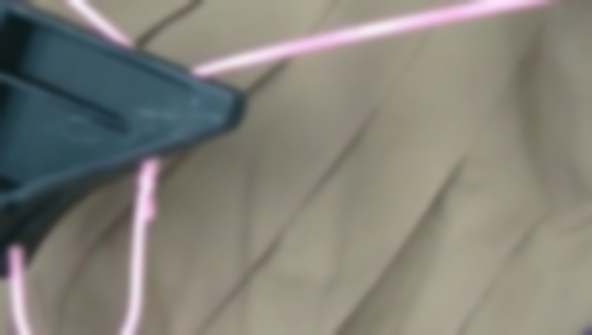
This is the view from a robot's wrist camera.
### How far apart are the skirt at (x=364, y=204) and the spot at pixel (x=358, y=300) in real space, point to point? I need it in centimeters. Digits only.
4.6

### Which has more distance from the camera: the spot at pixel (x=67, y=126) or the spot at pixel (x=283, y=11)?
spot at pixel (x=283, y=11)

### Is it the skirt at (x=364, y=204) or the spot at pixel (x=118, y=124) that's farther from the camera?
skirt at (x=364, y=204)

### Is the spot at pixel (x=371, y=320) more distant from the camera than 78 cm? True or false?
false

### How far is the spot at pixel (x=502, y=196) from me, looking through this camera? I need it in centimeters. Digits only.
34.8

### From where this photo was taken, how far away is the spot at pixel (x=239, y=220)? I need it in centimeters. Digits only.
37.1

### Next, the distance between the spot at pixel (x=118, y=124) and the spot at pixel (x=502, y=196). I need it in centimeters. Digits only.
19.3

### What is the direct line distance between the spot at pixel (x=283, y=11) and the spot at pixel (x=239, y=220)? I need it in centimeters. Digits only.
11.2

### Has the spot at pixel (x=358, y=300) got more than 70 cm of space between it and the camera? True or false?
false

